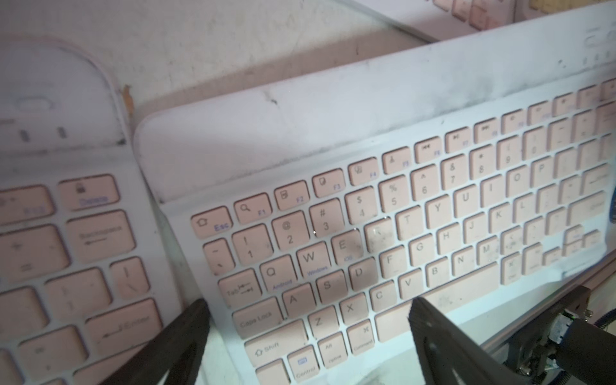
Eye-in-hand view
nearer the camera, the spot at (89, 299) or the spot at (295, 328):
the spot at (89, 299)
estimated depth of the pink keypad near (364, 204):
101 mm
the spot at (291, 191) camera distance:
92 mm
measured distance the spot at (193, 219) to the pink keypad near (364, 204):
73 mm
